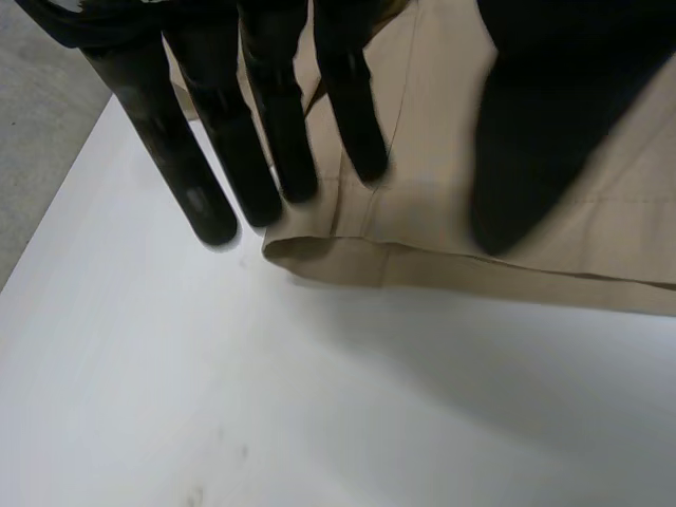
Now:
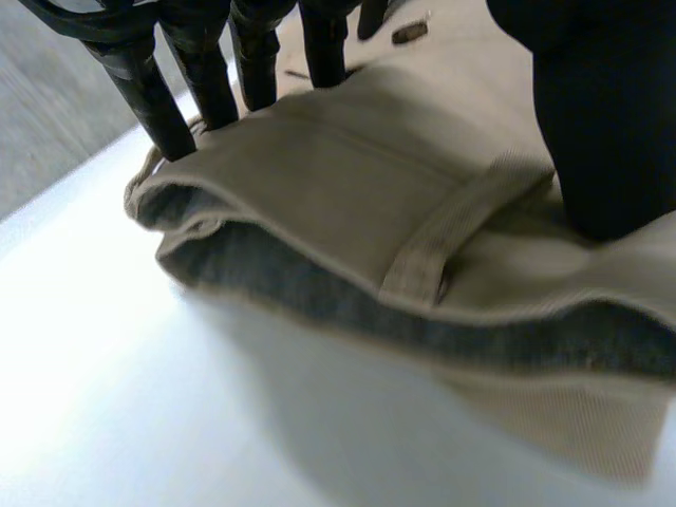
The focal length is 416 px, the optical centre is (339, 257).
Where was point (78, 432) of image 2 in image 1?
[201, 264]
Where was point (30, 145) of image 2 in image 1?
[54, 117]
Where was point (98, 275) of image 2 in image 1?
[162, 188]
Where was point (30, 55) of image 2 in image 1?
[22, 41]
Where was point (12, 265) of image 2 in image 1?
[94, 206]
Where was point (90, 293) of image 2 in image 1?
[163, 200]
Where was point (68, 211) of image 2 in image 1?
[110, 158]
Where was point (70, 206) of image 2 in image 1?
[109, 154]
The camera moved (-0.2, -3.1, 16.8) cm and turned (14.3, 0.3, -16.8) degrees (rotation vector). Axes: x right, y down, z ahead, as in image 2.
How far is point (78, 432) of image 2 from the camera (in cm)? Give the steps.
Match in image 1: (201, 264)
Lens distortion: small
Without the rotation = (201, 264) rotated by (-14.3, -0.3, 16.8) degrees = (184, 327)
Disparity in x = 184 - 78 = 106 px
Pixels from centre = 184 - 339 = -155 px
Depth = (focal length × move right - pixels from centre × move ahead) / disparity = (416 × (-0.2) - (-155) × 16.8) / 106 = (-83.2 - (-2604)) / 106 = 2520.8 / 106 = 23.8 cm
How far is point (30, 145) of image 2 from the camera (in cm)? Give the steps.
Match in image 1: (54, 117)
Lens distortion: small
Without the rotation = (54, 117) rotated by (-14.3, -0.3, 16.8) degrees = (106, 154)
Disparity in x = 106 - 30 = 76 px
Pixels from centre = 106 - 339 = -233 px
Depth = (focal length × move right - pixels from centre × move ahead) / disparity = (416 × (-0.2) - (-233) × 16.8) / 76 = (-83.2 - (-3914.4)) / 76 = 3831.2 / 76 = 50.4 cm
